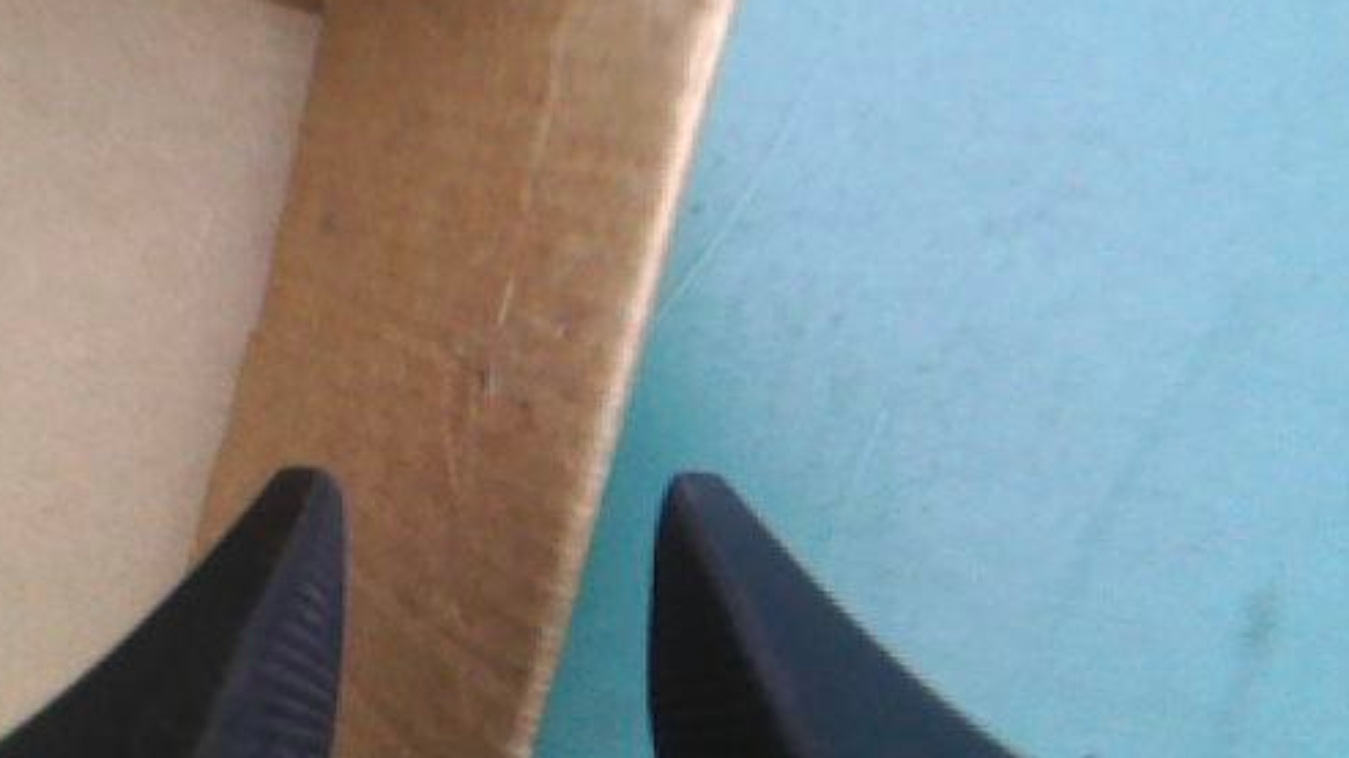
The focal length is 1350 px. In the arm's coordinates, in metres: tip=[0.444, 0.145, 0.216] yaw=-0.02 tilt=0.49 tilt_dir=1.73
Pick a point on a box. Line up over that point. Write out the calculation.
Box: at (121, 132)
Spot straight below the gripper: (513, 537)
Gap right in the image ≈ -0.079 m
Gap up in the image ≈ 0.060 m
Image right, in the arm's axes = (cos(yaw), sin(yaw)) = (cos(-0.02), sin(-0.02)) = (1.000, -0.020)
Image up, in the arm's axes = (-sin(yaw), cos(yaw)) = (0.020, 1.000)
Move = gap right × image right + gap up × image up = -0.079 × (1.000, -0.020) + 0.060 × (0.020, 1.000) = (-0.078, 0.062) m
New position = tip + move = (0.444, 0.145) + (-0.078, 0.062) = (0.366, 0.207) m
Distance to move = √((-0.078)² + 0.062²) = 0.100 m
Lined up to begin with (within 0.02 m)? 0.100 ≥ 0.02, so no
